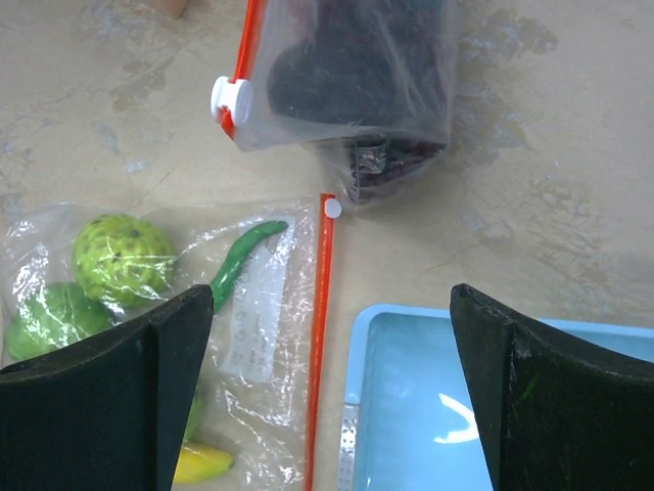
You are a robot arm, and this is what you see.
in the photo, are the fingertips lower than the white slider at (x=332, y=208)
yes
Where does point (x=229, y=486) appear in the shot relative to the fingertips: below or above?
below
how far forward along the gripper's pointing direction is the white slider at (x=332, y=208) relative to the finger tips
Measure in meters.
0.163 m
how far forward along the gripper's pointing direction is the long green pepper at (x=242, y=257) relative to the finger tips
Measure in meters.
0.132 m
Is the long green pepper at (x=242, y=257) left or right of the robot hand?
left
